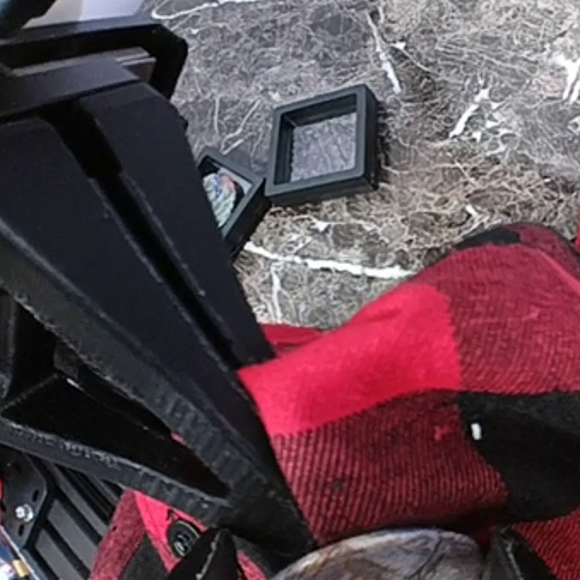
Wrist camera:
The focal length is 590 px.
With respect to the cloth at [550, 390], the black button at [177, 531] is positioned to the left in the frame.
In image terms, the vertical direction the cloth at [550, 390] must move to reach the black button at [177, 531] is down.
